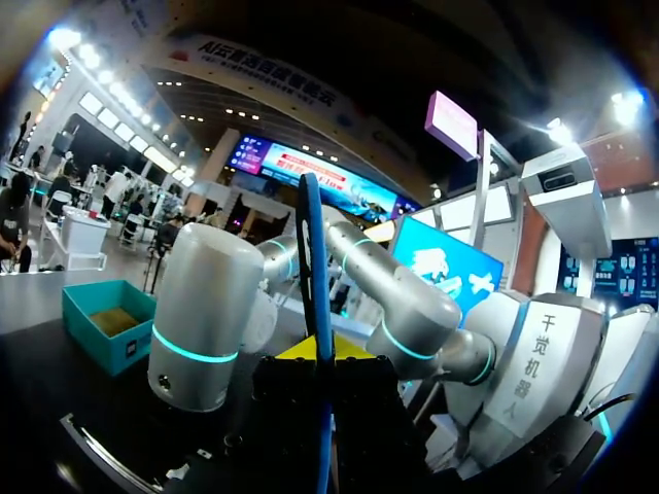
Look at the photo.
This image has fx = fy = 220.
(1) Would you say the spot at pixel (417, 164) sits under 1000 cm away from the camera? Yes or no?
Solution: Yes.
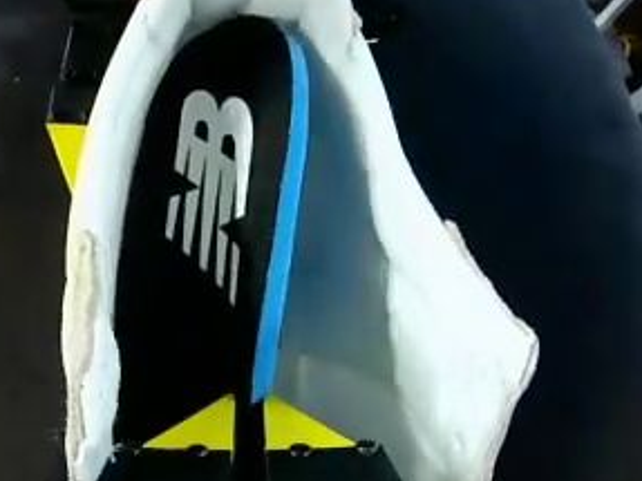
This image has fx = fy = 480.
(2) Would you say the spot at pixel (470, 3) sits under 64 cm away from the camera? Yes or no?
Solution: Yes.
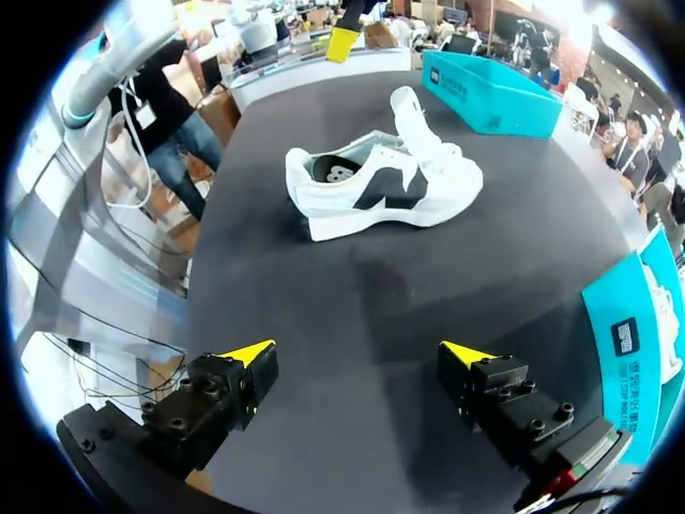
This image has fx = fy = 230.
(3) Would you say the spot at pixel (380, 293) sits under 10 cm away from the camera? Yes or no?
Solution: No.
